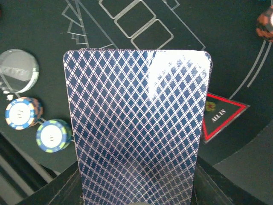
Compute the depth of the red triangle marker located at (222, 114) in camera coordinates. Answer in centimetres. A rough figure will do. 19 centimetres
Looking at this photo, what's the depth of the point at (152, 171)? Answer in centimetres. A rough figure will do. 8 centimetres
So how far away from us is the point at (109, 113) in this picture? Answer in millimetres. 68 millimetres
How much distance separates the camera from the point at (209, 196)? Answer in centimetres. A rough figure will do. 6 centimetres
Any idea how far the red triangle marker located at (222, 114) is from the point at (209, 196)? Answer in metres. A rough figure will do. 0.15 metres
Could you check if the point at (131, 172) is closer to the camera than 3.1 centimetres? nope
